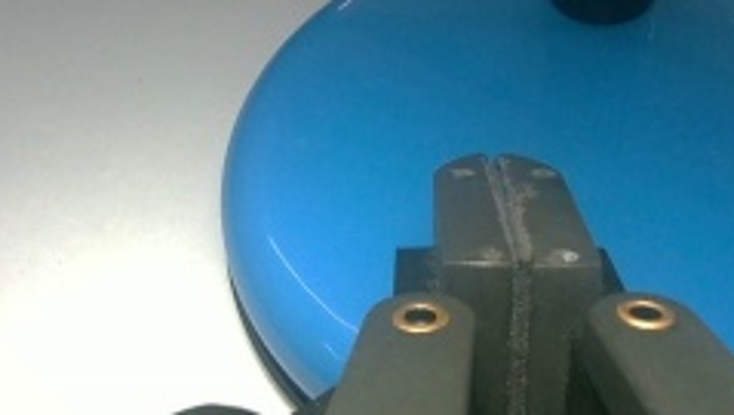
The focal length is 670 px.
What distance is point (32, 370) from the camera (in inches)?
5.58

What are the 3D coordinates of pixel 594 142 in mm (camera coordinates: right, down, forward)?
(44, -13, 126)

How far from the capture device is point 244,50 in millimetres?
194

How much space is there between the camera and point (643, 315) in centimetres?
7.1

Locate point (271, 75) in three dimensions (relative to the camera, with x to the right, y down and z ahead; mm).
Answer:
(-20, -29, 150)

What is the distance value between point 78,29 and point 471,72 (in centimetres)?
12.9

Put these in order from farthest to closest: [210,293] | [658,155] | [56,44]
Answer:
1. [56,44]
2. [210,293]
3. [658,155]

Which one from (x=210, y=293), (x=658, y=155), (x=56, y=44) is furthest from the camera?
(x=56, y=44)

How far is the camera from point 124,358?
5.52 inches

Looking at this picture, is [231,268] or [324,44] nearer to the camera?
[231,268]

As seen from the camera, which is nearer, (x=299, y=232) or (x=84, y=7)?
(x=299, y=232)

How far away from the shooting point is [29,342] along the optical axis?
0.146 m

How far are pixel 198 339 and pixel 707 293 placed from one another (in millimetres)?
98

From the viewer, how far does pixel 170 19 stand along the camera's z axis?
0.678 feet

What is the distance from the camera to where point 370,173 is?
129 millimetres

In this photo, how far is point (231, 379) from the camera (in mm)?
134

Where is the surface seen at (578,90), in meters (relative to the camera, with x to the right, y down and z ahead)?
(0.044, -0.024, 0.134)

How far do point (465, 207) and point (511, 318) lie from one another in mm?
19

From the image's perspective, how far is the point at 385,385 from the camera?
0.062m

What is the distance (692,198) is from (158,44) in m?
0.152

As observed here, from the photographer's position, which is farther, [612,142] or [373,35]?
[373,35]

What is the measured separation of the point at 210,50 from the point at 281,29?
2.1 centimetres

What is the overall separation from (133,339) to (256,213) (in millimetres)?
40
